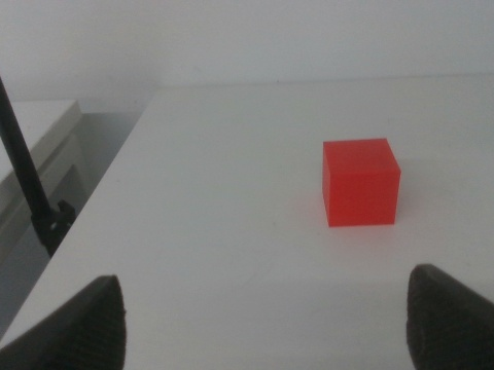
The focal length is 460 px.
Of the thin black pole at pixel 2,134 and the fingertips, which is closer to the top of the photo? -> the thin black pole at pixel 2,134
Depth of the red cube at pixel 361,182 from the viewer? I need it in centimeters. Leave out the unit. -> 33.9
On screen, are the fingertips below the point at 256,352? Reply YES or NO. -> NO
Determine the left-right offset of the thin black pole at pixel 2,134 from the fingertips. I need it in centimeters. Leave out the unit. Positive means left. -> 23.6
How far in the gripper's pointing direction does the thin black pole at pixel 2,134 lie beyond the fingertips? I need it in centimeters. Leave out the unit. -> 32.2
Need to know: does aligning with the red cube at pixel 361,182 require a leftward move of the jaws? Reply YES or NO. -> NO
